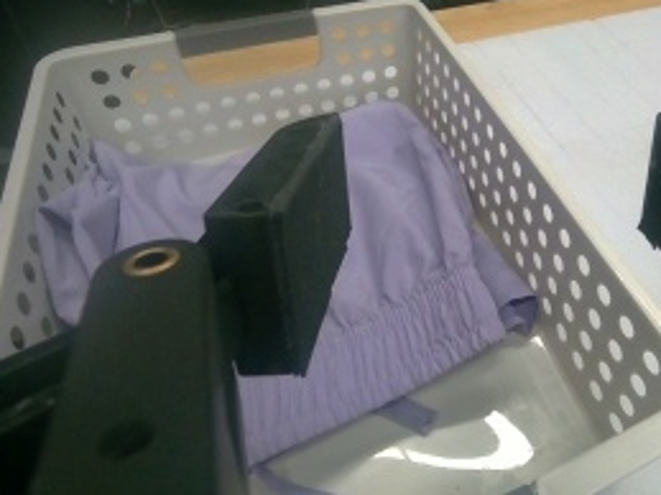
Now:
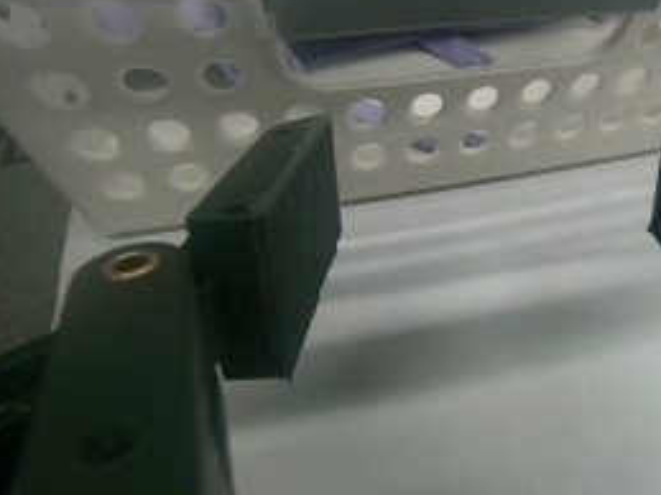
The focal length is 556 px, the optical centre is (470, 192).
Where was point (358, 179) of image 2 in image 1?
out of view
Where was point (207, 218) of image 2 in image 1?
on the gripper
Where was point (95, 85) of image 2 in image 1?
out of view
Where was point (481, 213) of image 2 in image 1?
out of view
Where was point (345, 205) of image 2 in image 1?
out of view
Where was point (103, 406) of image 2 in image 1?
on the gripper
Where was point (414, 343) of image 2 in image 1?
out of view
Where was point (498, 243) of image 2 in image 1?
out of view
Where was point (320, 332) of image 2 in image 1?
out of view
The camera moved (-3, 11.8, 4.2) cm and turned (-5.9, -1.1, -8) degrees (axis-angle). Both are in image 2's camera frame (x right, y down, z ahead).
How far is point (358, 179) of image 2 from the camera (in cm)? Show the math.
Match in image 1: out of view, so can't triangulate
Depth by eye ≈ 15.4 cm
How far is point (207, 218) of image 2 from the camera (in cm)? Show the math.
Match in image 1: it moves with the camera, so can't triangulate
Depth by eye ≈ 7.2 cm
